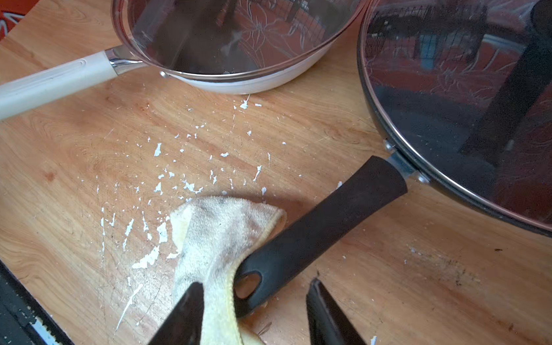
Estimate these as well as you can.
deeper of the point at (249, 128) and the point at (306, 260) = point at (249, 128)
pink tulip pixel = Not found
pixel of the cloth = (217, 227)
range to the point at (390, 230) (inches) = 10.2
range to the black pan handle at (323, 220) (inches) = 6.5
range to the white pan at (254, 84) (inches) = 10.3
